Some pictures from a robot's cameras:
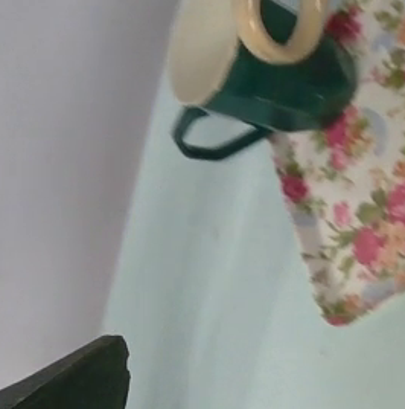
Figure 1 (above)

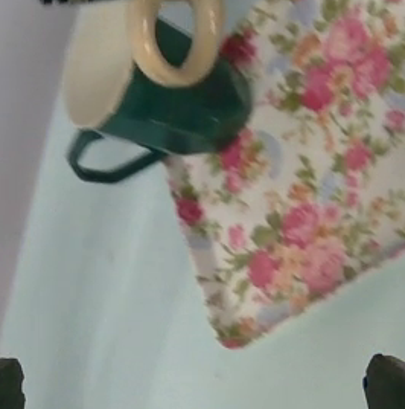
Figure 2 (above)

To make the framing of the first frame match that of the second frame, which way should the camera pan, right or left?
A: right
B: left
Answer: A
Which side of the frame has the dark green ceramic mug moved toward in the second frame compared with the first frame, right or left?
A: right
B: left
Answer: B
